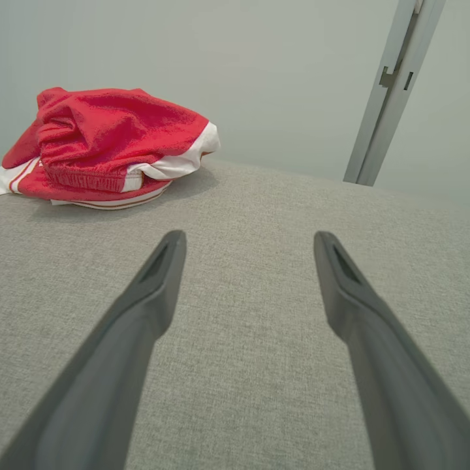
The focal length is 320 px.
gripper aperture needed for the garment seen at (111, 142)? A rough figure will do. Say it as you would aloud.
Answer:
Eleven centimetres
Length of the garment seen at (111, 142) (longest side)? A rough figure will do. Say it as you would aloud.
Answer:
Twenty-four centimetres
